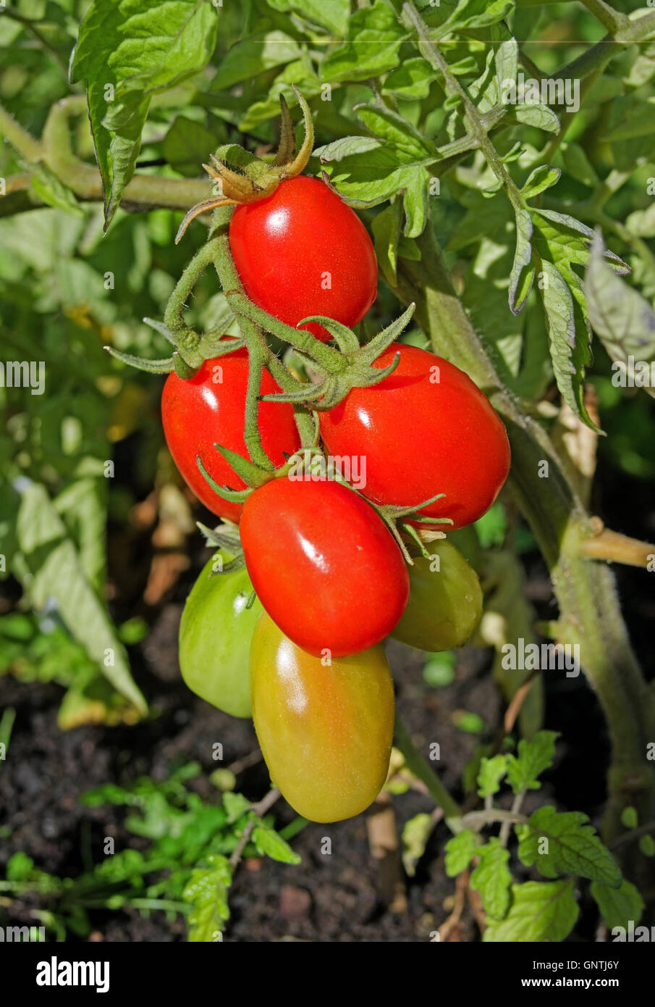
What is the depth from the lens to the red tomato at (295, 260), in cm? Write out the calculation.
Edges: (297, 176), (297, 327)
Real size across the view ≈ 3.3 cm
Apparent size = 327 - 176 = 151 px
Focal length ≈ 2220 px
Depth = focal length * real size / apparent size = 2220 * 3.3 / 151 = 48.5 cm
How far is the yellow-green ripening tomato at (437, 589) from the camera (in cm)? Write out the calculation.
Edges: (446, 540), (416, 649)
Real size across the view ≈ 2.6 cm
Apparent size = sqrt((446 - 416)^2 + (649 - 540)^2) = 113 px
Depth = focal length * real size / apparent size = 2220 * 2.6 / 113 = 51.1 cm
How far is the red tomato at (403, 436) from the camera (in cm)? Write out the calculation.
Edges: (353, 388), (478, 519)
Real size across the view ≈ 3.9 cm
Apparent size = sqrt((478 - 353)^2 + (519 - 388)^2) = 181 px
Depth = focal length * real size / apparent size = 2220 * 3.9 / 181 = 47.8 cm
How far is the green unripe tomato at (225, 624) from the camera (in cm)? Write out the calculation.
Edges: (227, 552), (211, 705)
Real size across the view ≈ 3.6 cm
Apparent size = sqrt((227 - 211)^2 + (705 - 552)^2) = 154 px
Depth = focal length * real size / apparent size = 2220 * 3.6 / 154 = 51.9 cm
